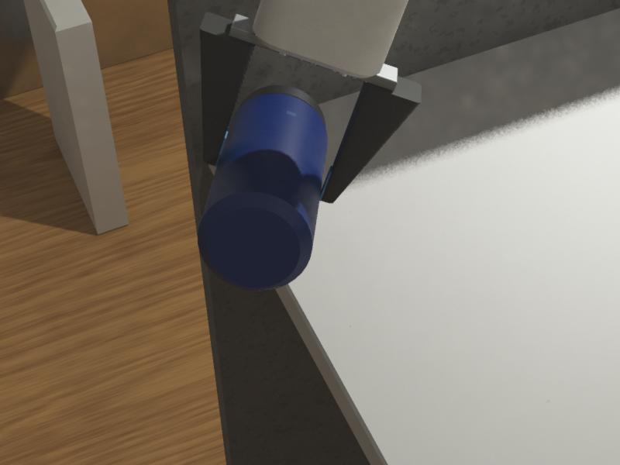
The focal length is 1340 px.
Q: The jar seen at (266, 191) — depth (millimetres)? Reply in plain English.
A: The jar seen at (266, 191) is at a depth of 701 millimeters.
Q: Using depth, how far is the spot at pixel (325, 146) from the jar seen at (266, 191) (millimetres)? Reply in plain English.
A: The spot at pixel (325, 146) and the jar seen at (266, 191) are 111 millimeters apart.
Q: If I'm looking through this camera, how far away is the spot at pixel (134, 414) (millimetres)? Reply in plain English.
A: The spot at pixel (134, 414) appears at a camera distance of 1571 millimeters.
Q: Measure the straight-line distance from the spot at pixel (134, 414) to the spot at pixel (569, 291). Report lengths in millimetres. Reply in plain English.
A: The estimated distance from the spot at pixel (569, 291) to the spot at pixel (134, 414) is 813 millimeters.
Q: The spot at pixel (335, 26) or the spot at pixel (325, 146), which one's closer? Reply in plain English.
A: The spot at pixel (325, 146) and the spot at pixel (335, 26) differ in depth, and the closer of them is the spot at pixel (335, 26).
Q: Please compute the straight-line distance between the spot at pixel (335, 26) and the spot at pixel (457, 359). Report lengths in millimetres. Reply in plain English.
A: The spot at pixel (335, 26) and the spot at pixel (457, 359) sit about 248 millimeters from each other.
